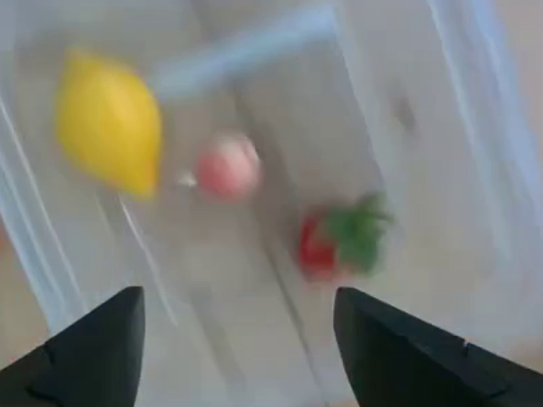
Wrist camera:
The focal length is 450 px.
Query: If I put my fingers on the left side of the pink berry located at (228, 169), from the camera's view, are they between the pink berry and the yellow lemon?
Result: yes
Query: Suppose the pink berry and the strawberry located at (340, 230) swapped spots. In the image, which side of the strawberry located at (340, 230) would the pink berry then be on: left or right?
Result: right
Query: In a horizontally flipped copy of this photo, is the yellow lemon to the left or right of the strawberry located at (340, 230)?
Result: right
